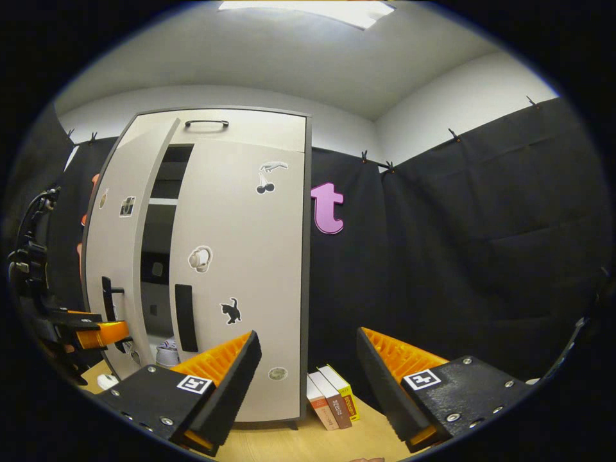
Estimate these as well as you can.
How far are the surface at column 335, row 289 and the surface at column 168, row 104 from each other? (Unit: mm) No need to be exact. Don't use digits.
two thousand two hundred eighty-nine millimetres
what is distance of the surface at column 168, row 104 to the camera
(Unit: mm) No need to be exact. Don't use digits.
one thousand two hundred fifty-five millimetres
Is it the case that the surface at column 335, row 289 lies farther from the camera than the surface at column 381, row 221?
no
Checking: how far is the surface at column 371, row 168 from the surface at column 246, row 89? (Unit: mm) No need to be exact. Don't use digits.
one thousand seven hundred seven millimetres
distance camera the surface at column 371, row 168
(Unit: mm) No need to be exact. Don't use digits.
one thousand one hundred eighty-five millimetres
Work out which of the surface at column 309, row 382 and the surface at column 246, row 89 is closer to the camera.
the surface at column 309, row 382
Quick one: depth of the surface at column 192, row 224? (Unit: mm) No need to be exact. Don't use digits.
three hundred twenty-one millimetres
